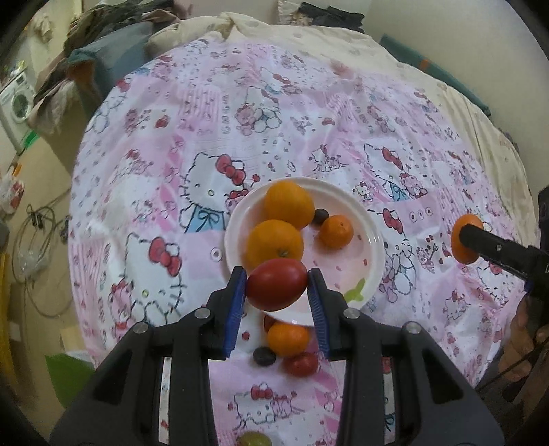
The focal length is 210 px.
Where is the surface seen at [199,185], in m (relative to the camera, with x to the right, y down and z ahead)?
(-0.105, -0.048, 0.275)

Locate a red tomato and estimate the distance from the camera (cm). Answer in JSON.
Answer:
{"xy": [277, 289], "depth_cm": 10.8}

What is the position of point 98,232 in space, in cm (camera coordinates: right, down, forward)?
(-24.4, 1.6, 21.6)

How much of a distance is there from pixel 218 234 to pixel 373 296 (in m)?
0.208

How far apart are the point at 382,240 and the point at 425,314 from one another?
133 mm

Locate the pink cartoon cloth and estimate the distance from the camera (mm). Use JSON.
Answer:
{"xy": [171, 213], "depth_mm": 244}

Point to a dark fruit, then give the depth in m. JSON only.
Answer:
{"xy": [264, 356], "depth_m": 0.181}

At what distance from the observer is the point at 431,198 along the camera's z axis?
1.059 feet

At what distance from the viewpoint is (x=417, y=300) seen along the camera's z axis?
235mm

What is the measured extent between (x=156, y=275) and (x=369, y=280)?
242 mm

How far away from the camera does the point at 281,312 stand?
20.0cm

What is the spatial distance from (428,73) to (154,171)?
1820 mm

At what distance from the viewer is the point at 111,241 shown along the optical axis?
207 mm

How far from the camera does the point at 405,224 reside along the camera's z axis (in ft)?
0.991

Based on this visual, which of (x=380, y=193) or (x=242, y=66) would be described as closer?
(x=380, y=193)

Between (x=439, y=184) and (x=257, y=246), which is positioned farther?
(x=439, y=184)

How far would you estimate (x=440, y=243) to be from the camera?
0.291 meters

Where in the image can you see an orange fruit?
(460, 250)

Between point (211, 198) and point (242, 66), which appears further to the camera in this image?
point (242, 66)

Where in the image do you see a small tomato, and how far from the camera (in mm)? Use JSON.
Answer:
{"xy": [302, 364], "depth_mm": 177}

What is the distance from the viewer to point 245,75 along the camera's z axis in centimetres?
39.4

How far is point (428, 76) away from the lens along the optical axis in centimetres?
67.1

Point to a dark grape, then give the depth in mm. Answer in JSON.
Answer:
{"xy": [319, 216], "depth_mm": 282}
